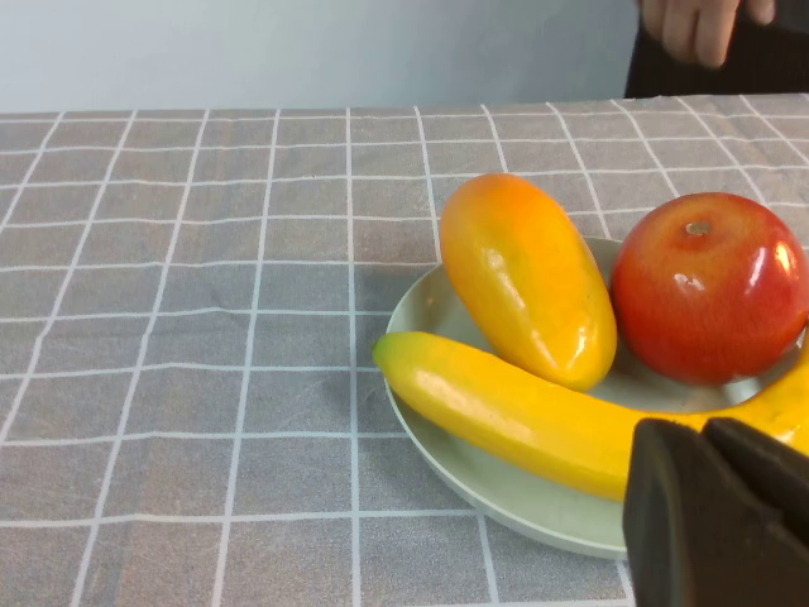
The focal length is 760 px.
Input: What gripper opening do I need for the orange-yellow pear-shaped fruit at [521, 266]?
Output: Around 0.060 metres
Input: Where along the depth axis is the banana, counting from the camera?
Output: Around 0.293 metres
